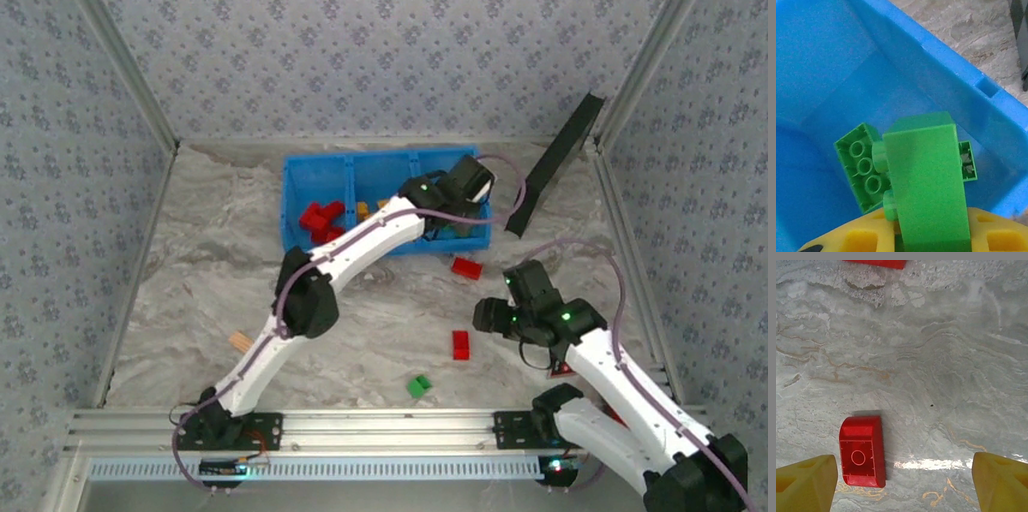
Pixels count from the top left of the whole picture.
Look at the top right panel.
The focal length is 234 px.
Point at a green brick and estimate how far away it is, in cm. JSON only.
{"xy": [925, 186], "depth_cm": 6.3}
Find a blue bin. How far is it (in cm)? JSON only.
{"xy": [802, 68], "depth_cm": 22.2}
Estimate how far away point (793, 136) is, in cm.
23.5
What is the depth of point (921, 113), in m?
0.25
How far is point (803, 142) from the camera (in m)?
0.24
